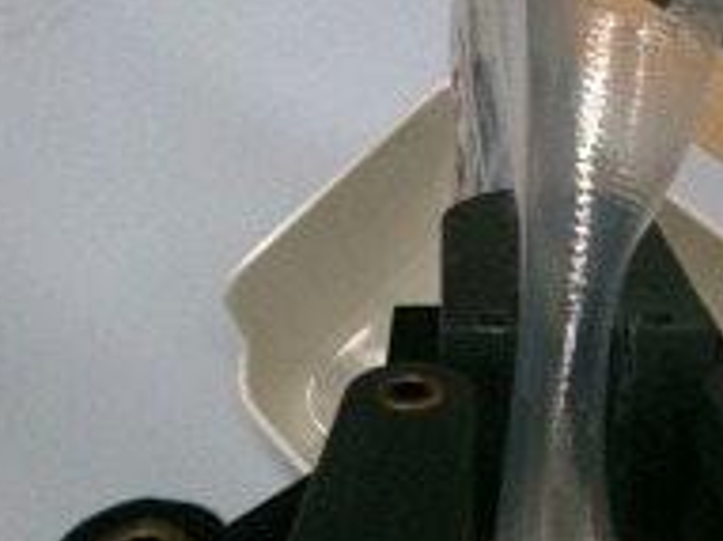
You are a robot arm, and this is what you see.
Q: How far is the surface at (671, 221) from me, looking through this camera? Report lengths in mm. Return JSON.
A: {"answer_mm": 262}
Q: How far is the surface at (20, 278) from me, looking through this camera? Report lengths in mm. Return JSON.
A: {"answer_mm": 387}
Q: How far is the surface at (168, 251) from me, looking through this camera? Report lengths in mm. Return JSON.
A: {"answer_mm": 381}
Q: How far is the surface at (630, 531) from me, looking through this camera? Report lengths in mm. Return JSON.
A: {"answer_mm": 79}
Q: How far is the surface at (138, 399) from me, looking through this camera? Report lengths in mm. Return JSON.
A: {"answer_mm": 356}
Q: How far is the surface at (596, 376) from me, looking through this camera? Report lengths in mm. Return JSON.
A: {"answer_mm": 81}
